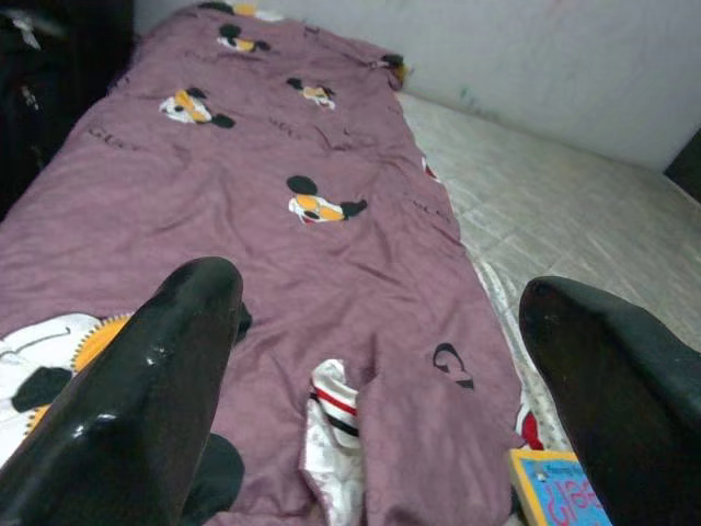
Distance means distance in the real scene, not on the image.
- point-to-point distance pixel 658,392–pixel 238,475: 334 mm.
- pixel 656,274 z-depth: 948 mm.
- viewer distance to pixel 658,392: 61 mm.
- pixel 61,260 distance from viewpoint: 459 mm.
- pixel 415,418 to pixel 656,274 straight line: 843 mm.
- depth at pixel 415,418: 360 mm.
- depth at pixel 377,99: 1148 mm.
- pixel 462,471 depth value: 371 mm.
